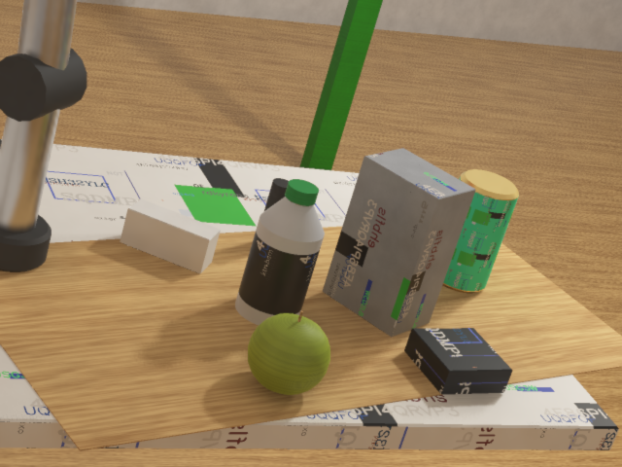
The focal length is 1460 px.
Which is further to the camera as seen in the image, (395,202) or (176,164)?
(176,164)

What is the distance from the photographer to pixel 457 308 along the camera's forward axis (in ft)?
5.090

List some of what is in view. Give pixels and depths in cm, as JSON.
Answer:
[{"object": "can", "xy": [481, 231], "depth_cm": 155.4}, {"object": "box", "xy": [397, 240], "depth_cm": 142.8}]

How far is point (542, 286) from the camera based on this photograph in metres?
1.662

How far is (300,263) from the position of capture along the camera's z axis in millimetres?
1377

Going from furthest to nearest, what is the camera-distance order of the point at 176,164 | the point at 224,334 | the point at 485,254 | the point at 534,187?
the point at 534,187 > the point at 176,164 > the point at 485,254 > the point at 224,334

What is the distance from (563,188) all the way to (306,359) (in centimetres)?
260.4

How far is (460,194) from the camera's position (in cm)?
141.8

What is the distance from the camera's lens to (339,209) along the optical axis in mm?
1704

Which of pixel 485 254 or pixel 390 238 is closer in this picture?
pixel 390 238

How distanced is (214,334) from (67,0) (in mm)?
334

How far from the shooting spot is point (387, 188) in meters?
1.426

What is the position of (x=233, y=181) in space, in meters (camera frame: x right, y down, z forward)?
(-0.090, -0.060, 1.694)

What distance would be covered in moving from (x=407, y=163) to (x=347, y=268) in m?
0.122

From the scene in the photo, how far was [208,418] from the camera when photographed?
123.6 cm

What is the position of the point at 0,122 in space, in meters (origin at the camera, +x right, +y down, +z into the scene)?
(-0.679, -0.243, 3.193)

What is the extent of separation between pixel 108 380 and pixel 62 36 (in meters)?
0.305

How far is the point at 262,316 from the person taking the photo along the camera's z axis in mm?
1399
